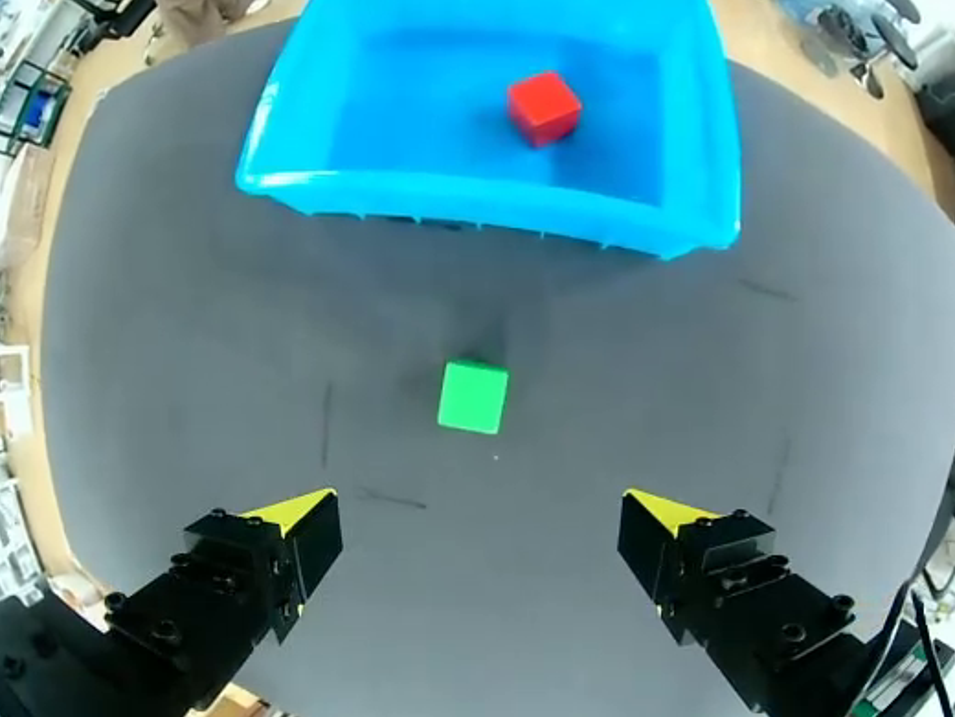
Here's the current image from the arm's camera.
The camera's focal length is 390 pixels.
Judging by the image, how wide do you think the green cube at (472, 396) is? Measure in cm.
3.2 centimetres

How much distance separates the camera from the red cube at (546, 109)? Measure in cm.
16.7 centimetres

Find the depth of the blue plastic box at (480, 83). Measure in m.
0.196 metres

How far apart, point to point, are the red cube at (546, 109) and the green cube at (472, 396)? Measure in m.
0.150 metres

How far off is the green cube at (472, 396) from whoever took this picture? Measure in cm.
18.3 centimetres

